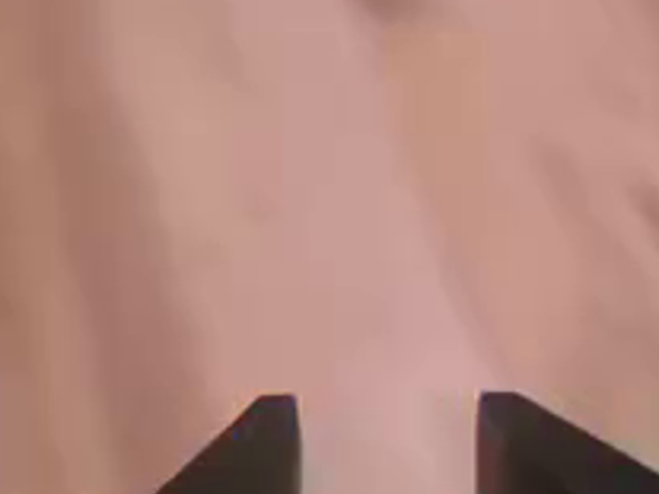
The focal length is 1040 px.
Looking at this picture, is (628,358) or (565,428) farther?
(628,358)

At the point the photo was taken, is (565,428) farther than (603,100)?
No

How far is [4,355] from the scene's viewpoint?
343mm

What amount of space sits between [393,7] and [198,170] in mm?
100

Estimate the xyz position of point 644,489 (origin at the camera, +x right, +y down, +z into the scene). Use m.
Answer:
(0.025, 0.019, 0.082)

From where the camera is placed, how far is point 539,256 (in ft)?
1.186

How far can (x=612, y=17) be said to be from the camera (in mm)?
400

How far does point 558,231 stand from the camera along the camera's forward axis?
365 millimetres

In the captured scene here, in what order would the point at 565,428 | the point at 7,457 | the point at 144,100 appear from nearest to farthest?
the point at 565,428
the point at 7,457
the point at 144,100

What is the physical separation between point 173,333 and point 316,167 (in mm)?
79

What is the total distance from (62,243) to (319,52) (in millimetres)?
119

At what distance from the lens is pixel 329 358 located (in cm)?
34.5

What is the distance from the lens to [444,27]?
15.59 inches

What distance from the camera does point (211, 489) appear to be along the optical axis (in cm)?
7.9

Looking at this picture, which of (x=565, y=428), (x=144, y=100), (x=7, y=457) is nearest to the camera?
(x=565, y=428)

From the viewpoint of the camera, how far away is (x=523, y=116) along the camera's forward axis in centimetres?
38.2

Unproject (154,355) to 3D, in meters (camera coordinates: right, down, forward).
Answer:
(-0.059, 0.036, 0.344)

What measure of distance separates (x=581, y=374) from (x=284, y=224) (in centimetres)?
11.2

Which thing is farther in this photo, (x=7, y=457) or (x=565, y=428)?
(x=7, y=457)

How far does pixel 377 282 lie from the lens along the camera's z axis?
35.6cm

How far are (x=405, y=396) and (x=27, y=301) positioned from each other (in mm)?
132

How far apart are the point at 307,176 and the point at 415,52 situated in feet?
0.217

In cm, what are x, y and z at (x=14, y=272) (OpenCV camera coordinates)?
(-10.9, 0.9, 35.4)
